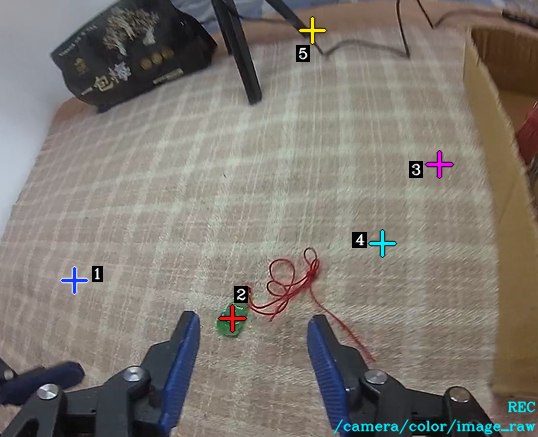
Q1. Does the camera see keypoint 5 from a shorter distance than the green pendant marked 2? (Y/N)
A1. N

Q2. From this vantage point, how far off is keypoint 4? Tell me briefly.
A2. Looks like 173 mm.

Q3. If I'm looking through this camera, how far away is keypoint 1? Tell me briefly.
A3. 253 mm or so.

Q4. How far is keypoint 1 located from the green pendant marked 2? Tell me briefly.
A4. Approximately 193 mm.

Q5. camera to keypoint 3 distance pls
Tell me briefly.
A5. Looks like 184 mm.

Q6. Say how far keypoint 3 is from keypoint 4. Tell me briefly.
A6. About 76 mm.

